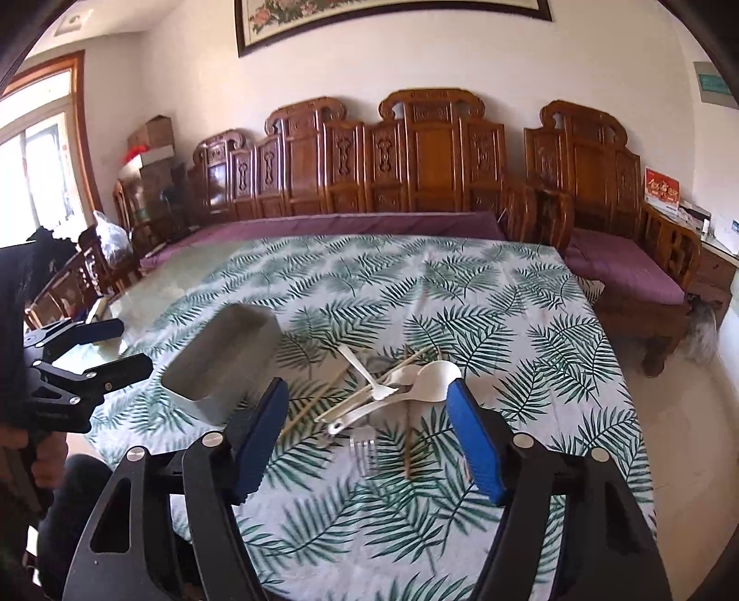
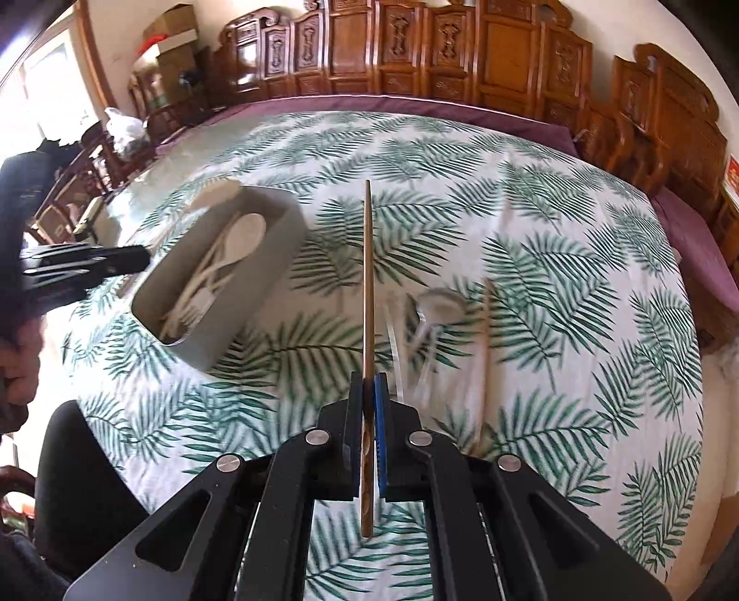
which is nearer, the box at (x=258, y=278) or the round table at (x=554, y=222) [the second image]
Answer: box
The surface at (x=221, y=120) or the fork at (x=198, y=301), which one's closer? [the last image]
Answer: fork at (x=198, y=301)
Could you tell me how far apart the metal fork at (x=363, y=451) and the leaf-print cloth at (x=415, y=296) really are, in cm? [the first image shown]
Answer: 31.6
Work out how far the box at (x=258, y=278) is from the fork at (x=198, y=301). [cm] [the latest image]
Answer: 8.0
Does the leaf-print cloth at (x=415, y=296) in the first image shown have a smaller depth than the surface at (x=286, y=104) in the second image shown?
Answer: yes
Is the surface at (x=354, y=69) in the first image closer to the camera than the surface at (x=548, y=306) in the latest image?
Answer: no
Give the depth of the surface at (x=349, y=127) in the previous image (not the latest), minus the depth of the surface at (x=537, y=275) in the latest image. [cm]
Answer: 98.9
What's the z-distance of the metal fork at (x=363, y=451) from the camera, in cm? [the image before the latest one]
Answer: 28.9
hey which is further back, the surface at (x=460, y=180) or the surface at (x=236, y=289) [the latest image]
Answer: surface at (x=460, y=180)
